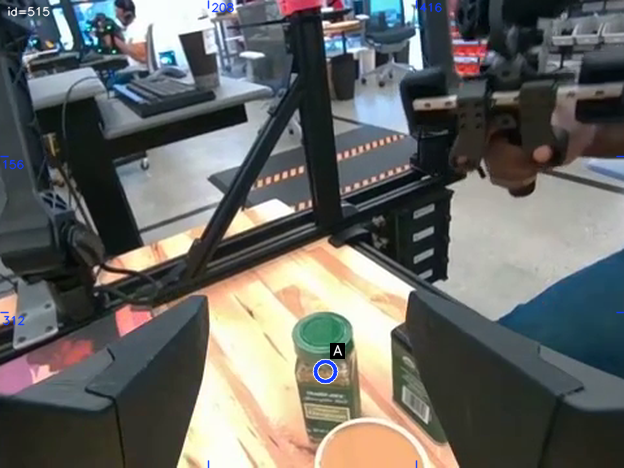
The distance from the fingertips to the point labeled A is 21 cm.
